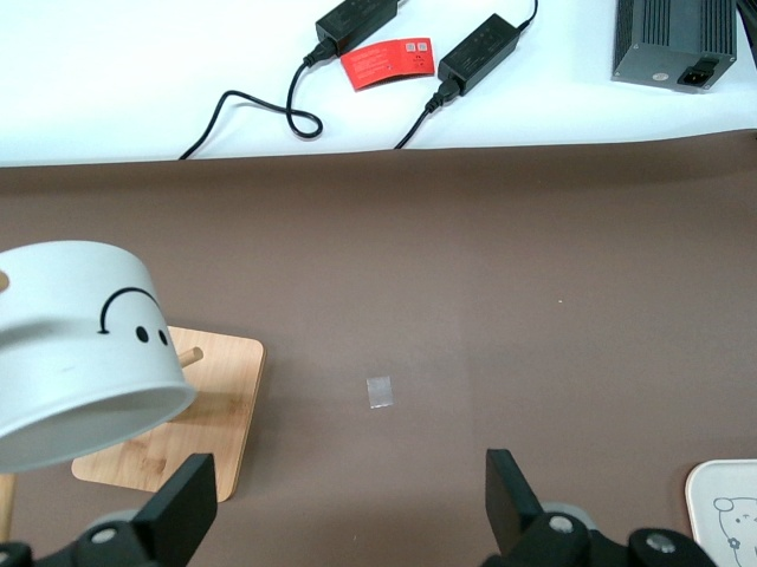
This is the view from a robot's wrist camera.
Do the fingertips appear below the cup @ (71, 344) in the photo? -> yes
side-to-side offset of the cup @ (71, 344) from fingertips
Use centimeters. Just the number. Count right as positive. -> -12.8
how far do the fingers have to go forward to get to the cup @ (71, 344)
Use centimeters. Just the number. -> 4.1
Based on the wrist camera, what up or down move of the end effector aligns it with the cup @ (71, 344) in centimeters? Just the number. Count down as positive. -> -3.4
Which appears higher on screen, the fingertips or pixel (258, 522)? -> the fingertips
